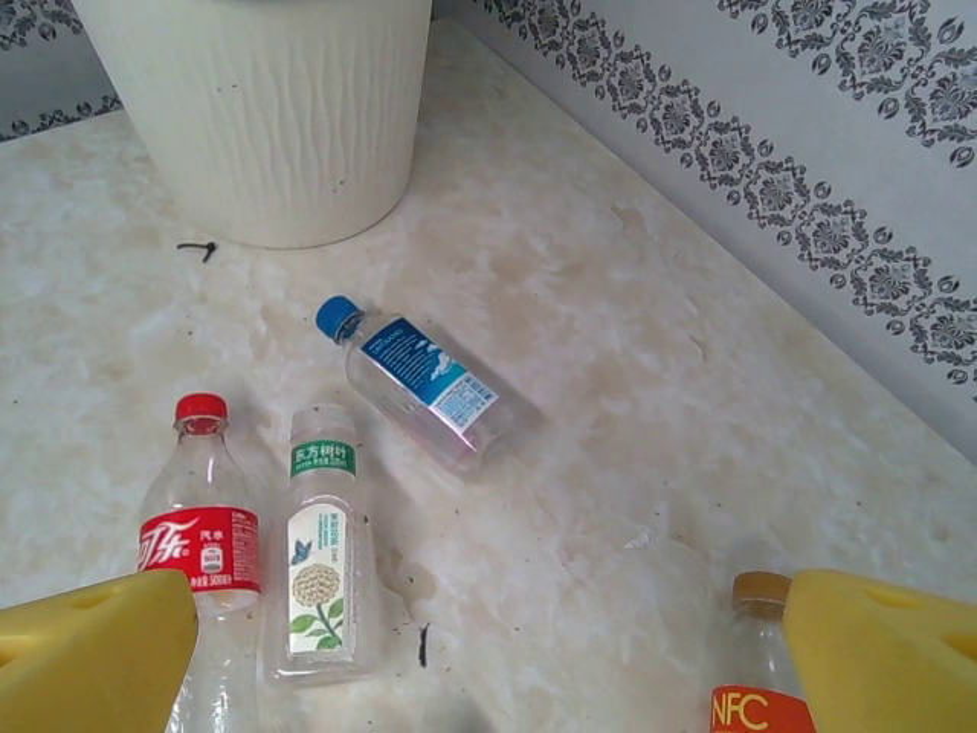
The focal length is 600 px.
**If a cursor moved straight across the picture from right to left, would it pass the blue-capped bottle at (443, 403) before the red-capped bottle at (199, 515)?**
yes

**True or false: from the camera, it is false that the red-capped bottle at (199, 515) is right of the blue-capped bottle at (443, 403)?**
true

